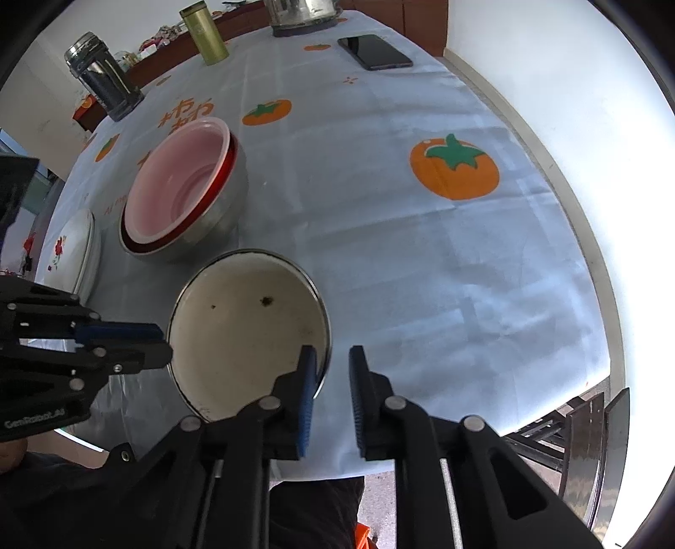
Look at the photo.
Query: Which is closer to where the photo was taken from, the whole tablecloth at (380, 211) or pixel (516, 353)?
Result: The whole tablecloth at (380, 211) and pixel (516, 353) differ in depth, and the closer of them is pixel (516, 353).
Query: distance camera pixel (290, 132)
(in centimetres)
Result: The distance from the camera to pixel (290, 132) comes out to 23.5 cm.
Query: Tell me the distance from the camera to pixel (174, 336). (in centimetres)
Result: Pixel (174, 336) appears at a camera distance of 13.9 cm.
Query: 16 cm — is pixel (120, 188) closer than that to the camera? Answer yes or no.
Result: no
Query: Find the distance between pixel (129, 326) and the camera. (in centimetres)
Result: In this image, the depth of pixel (129, 326) is roughly 11.8 cm.
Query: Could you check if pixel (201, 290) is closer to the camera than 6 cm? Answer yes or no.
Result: no
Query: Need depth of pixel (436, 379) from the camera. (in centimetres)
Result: Pixel (436, 379) sits 15.1 cm from the camera.
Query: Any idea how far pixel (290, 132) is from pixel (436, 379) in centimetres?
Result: The straight-line distance between pixel (290, 132) and pixel (436, 379) is 26.3 cm.
